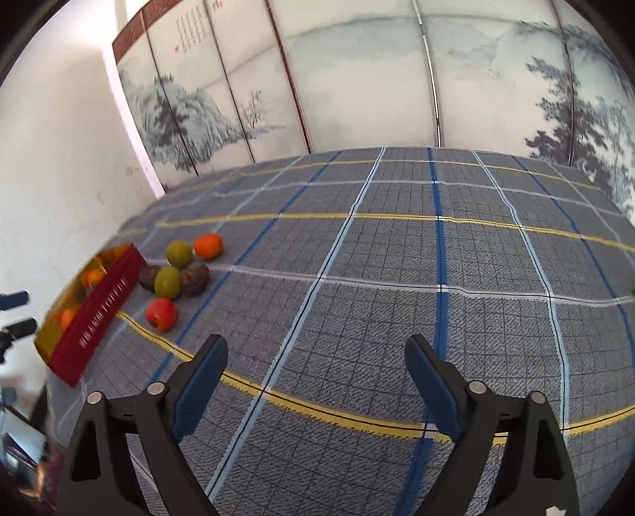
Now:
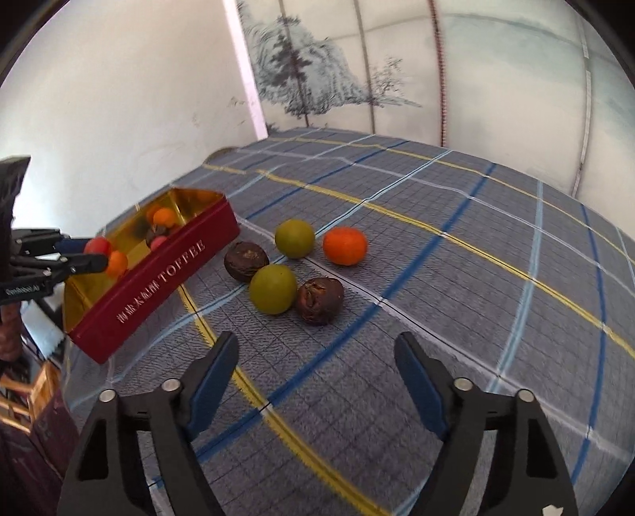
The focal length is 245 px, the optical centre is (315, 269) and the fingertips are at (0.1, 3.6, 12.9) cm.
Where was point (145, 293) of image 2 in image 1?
[94, 321]
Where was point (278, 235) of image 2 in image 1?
[168, 256]
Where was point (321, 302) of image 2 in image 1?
[193, 278]
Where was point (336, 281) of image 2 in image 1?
[202, 265]
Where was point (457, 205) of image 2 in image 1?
[295, 193]
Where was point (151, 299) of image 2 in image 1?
[100, 326]
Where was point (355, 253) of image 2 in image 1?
[214, 247]
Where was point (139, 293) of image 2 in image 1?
[90, 321]
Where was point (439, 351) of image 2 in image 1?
[272, 279]
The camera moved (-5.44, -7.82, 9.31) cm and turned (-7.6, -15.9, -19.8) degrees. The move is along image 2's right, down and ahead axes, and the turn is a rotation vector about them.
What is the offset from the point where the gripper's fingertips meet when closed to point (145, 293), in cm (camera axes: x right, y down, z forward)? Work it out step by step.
Match in image 1: (94, 321)
Lens distortion: too large to triangulate
Depth by eye ≈ 19.5 cm
Right of the camera ≈ -16.7 cm
Down from the camera ≈ 2.3 cm
Offset = (right, down, depth) - fingertips = (-16.7, 2.3, 19.5) - (0.1, 3.6, 12.9) = (-16.8, -1.3, 6.6) cm
Between the fingers? no
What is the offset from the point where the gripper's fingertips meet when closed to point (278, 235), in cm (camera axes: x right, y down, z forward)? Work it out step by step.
Match in image 1: (168, 256)
Lens distortion: too large to triangulate
Depth by eye ≈ 21.8 cm
Right of the camera = (x - centre x) × depth / focal length = (278 - 315) × 21.8 / 245 = -3.3 cm
Down from the camera = (y - centre y) × depth / focal length = (235 - 269) × 21.8 / 245 = -3.0 cm
Offset = (right, down, depth) - fingertips = (-3.3, -3.0, 21.8) - (0.1, 3.6, 12.9) = (-3.4, -6.6, 8.9) cm
Between the fingers? no
